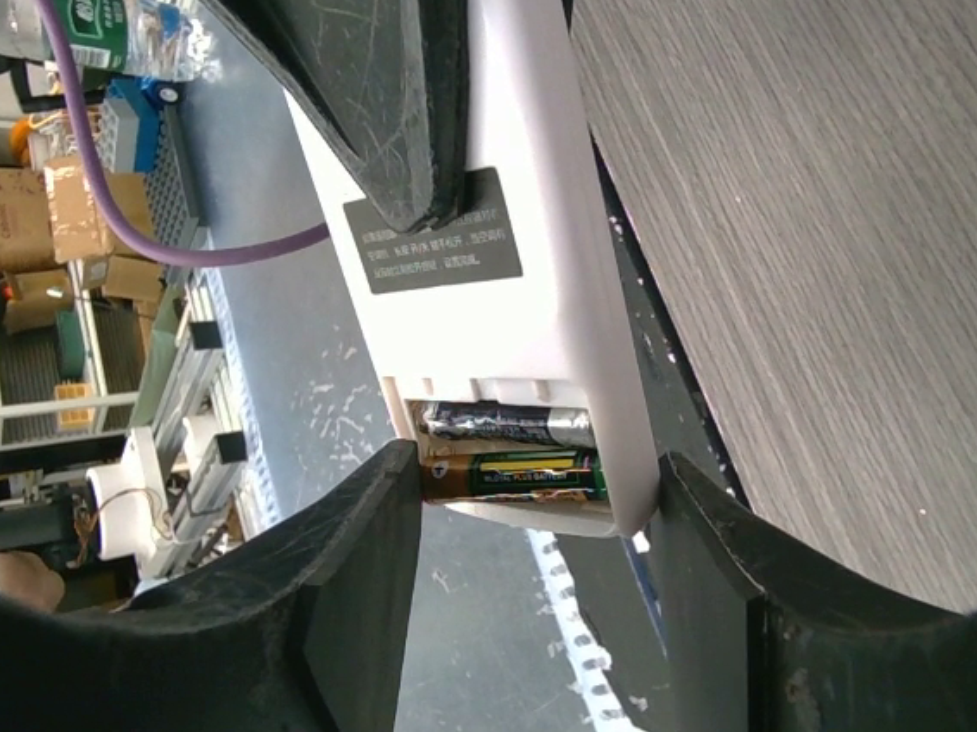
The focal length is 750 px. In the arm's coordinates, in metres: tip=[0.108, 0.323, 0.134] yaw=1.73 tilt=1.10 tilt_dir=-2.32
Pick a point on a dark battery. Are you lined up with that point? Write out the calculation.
Dark battery: at (532, 425)
Going straight down, the gripper lands at: (539, 456)
Error right in the image: about 0.015 m
Error up in the image: about 0.010 m
Image right, in the arm's axes = (cos(yaw), sin(yaw)) = (cos(1.73), sin(1.73)) = (-0.159, 0.987)
Image up, in the arm's axes = (-sin(yaw), cos(yaw)) = (-0.987, -0.159)
Move = error right * image right + error up * image up = 0.015 * (-0.159, 0.987) + 0.010 * (-0.987, -0.159) = (-0.012, 0.013) m
Target = tip + move = (0.108, 0.323) + (-0.012, 0.013) = (0.096, 0.336) m
Distance to move = sqrt((-0.012)^2 + 0.013^2) = 0.018 m
Lined up (within 0.02 m)? 0.018 < 0.02, so yes
